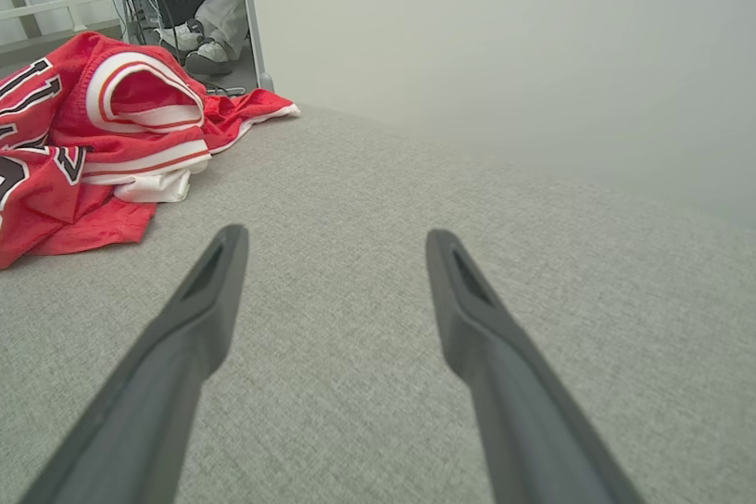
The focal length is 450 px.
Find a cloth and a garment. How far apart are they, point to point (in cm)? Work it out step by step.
Cloth: pixel (222, 18), depth ≈ 165.8 cm
Garment: pixel (74, 144), depth ≈ 31.2 cm
Offset in the image plane ≈ 71.9 cm
Depth offset = 165.8 − 31.2 = 134.6 cm
Total distance = √(offset in the image plane² + depth offset²) = √(71.9² + 134.6²) = 152.6 cm
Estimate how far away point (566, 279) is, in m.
0.247
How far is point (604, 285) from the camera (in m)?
0.240
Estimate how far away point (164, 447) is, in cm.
6.2
